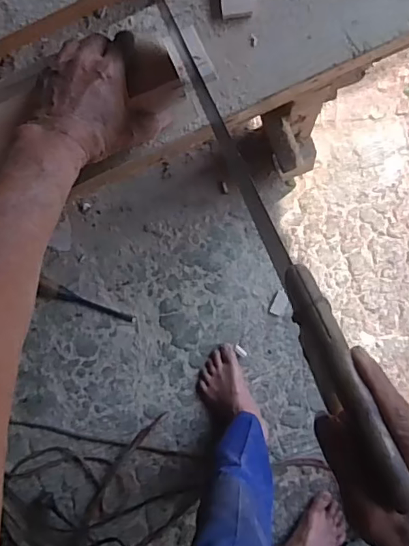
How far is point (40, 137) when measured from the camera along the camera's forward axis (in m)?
0.424

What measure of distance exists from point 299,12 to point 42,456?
1.116 m

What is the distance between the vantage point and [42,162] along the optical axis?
0.408 m

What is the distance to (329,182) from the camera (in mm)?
1199

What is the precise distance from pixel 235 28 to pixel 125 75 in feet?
0.441

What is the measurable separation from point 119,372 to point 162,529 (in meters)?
0.376

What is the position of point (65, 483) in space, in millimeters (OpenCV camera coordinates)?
(-326, 494, 1235)

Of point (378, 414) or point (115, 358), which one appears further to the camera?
point (115, 358)

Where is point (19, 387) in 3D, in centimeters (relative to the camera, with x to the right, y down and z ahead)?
(-44.1, 27.2, 125.1)

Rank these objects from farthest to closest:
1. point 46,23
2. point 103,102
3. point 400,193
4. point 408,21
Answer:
point 400,193 > point 46,23 > point 408,21 > point 103,102

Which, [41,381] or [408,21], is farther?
[41,381]

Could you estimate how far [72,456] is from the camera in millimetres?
1238

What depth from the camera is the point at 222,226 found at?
1210mm

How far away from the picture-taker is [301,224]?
1211 mm

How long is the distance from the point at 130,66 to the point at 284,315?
0.836 meters

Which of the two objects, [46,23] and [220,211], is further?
[220,211]

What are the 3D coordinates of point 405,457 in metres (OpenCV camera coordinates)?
(0.128, 0.117, 0.334)

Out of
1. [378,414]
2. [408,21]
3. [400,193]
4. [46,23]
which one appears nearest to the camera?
[378,414]

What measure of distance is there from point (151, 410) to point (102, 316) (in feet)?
0.817

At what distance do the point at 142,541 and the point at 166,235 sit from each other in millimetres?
712

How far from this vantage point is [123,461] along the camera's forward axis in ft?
4.026

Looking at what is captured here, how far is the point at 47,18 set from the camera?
615mm

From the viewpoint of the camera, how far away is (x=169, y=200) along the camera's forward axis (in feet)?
3.956
